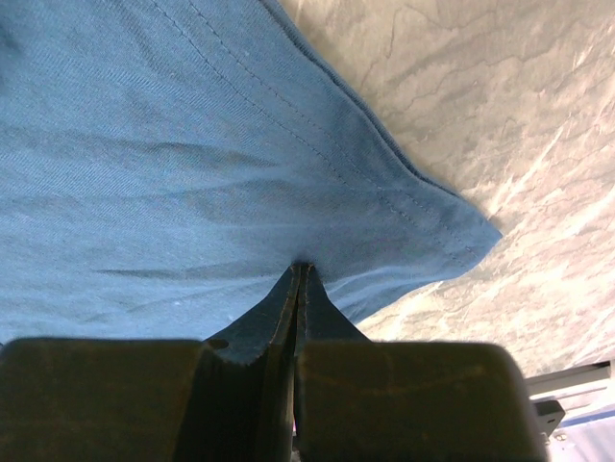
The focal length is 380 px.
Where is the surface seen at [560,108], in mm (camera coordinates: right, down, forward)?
(79, -39, 121)

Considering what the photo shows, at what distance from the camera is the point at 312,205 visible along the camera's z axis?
12.9 cm

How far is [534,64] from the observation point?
10.9cm

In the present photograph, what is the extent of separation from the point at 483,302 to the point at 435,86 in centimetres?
11.9

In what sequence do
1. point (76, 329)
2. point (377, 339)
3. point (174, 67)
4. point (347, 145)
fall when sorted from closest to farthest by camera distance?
point (174, 67) < point (347, 145) < point (76, 329) < point (377, 339)

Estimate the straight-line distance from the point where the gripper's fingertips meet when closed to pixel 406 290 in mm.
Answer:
50

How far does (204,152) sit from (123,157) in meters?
0.022

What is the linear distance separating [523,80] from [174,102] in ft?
0.331

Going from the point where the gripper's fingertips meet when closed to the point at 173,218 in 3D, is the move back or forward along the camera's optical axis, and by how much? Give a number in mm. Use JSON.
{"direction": "back", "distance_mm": 26}

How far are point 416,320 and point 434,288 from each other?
24 millimetres

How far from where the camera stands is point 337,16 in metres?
0.093

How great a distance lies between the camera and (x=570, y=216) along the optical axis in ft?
0.508

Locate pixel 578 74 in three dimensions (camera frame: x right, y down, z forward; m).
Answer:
(0.080, -0.047, 0.114)

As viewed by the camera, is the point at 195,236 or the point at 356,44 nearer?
the point at 356,44

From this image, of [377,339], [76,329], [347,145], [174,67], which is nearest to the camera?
[174,67]

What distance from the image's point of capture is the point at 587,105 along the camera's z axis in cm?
12.2

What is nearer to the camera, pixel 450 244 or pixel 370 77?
pixel 370 77

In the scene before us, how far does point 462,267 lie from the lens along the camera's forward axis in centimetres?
16.2

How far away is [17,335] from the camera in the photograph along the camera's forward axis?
147mm

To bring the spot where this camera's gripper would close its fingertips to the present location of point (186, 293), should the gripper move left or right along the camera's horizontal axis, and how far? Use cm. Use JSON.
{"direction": "left", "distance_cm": 4.5}

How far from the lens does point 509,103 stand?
0.117 m

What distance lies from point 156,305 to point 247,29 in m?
0.110

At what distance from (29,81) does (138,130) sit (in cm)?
2.6

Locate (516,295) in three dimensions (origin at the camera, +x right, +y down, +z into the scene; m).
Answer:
(0.100, 0.033, 0.187)

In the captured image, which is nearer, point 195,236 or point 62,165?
point 62,165

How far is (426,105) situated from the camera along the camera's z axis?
11.3cm

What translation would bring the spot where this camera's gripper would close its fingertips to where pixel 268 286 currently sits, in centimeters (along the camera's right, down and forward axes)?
(-1.3, 0.5, 0.3)
